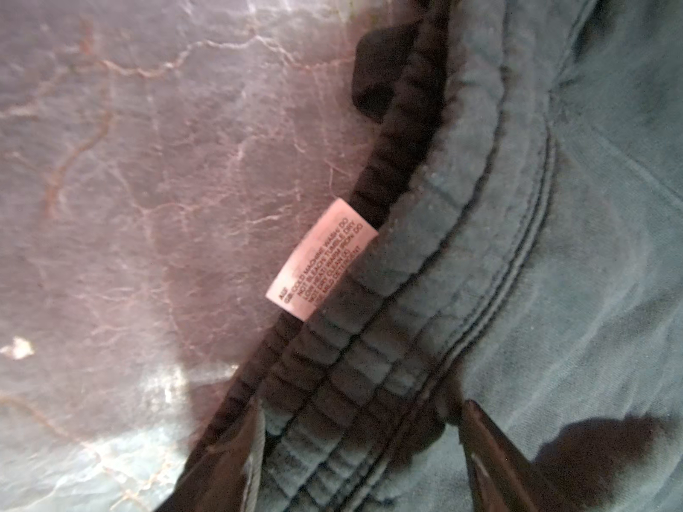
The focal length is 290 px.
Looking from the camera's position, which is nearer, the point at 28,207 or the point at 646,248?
the point at 28,207

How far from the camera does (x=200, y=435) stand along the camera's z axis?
105 millimetres

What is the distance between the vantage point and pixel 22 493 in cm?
9.5

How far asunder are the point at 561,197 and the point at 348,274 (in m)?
0.071

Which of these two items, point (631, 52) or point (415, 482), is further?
point (415, 482)

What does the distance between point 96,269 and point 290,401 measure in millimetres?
65

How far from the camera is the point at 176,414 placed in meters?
0.101

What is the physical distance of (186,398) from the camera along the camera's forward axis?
101mm

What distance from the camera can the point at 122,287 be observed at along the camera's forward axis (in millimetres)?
88

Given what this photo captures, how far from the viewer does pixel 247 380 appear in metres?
0.102

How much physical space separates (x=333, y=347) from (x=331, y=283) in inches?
0.73

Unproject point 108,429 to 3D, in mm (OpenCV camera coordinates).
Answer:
(-73, 51, 97)

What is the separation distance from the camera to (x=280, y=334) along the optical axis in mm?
102

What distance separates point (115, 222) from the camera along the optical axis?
0.084 metres

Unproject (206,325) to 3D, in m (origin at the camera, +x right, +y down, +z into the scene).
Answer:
(-0.043, 0.021, 0.097)

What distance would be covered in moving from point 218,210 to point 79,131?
0.117ft

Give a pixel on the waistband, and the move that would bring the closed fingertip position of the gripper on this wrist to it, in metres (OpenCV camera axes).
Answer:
(399, 288), offset (0.011, -0.041, -0.008)
